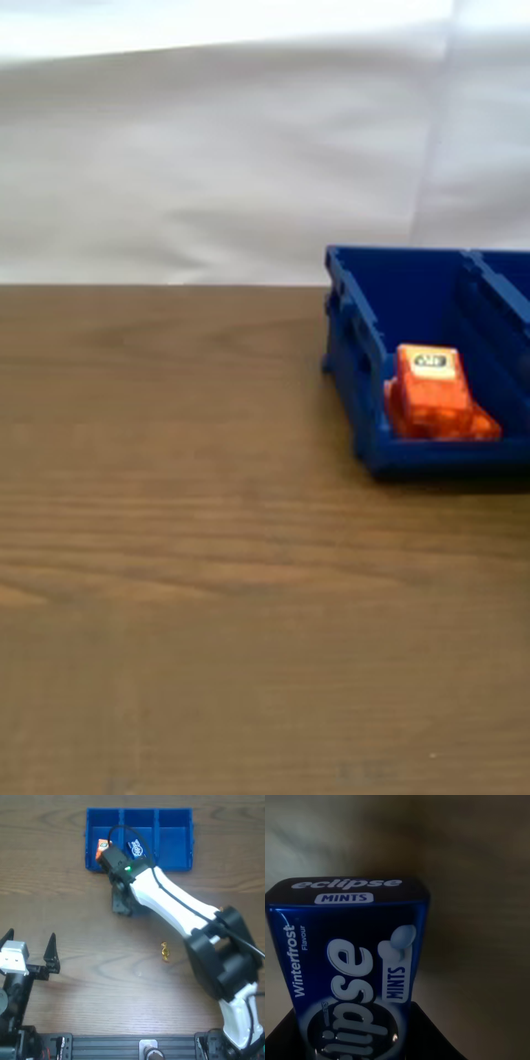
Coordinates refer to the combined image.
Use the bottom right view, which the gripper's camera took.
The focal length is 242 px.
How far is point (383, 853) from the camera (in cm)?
11.9
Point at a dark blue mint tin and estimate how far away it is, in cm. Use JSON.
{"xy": [348, 971], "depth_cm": 6.2}
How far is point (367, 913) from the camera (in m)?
0.056
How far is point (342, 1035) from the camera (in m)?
0.070
